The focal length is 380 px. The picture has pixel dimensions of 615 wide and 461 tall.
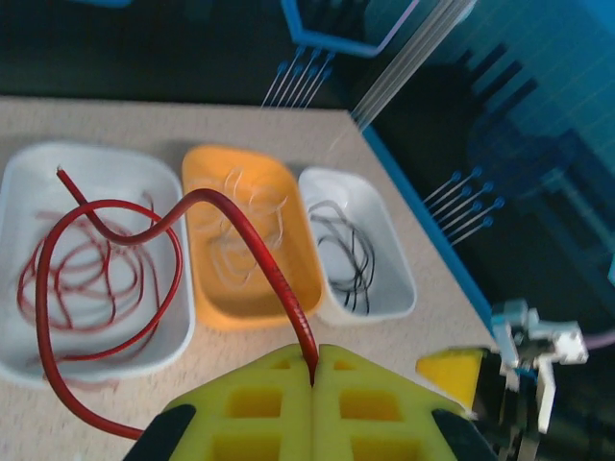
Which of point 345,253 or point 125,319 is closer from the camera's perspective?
point 125,319

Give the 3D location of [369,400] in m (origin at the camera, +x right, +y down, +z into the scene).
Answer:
(0.012, 0.033, 0.071)

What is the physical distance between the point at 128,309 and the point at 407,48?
69.8cm

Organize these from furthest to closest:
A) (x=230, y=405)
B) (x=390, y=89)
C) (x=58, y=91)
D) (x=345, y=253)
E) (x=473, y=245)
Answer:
(x=390, y=89)
(x=473, y=245)
(x=345, y=253)
(x=58, y=91)
(x=230, y=405)

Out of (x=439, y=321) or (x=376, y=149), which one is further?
(x=376, y=149)

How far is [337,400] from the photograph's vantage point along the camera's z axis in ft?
0.217

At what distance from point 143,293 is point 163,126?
0.269m

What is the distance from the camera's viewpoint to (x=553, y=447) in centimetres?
25.3

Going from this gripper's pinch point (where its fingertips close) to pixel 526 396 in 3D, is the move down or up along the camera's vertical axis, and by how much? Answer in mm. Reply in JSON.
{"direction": "down", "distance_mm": 90}

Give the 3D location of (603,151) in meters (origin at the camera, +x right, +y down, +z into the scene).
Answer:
(0.462, -0.123, 0.577)

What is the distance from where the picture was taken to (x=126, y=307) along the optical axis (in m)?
0.396

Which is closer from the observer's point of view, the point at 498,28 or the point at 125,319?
the point at 125,319

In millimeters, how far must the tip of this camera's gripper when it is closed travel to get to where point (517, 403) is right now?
248

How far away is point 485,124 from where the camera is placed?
0.700 meters

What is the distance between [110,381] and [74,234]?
0.164 metres

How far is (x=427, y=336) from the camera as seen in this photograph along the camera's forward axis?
60.6cm

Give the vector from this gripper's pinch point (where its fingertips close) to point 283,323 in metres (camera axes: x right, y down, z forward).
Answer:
(-0.028, 0.071, 0.331)

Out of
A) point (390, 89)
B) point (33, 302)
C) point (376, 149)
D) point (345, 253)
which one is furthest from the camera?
point (376, 149)

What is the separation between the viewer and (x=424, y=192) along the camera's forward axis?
2.698 feet

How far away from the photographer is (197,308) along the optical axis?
40.0 centimetres

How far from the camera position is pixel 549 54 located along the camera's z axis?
0.606 m

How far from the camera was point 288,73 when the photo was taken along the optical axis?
0.671m

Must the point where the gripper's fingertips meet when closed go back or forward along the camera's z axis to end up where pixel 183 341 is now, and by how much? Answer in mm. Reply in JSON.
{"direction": "forward", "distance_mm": 254}

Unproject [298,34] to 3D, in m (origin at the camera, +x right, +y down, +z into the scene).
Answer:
(-0.015, -0.317, 0.602)

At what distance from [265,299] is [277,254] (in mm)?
73

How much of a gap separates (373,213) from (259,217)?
197mm

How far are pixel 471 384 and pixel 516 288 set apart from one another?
0.447 meters
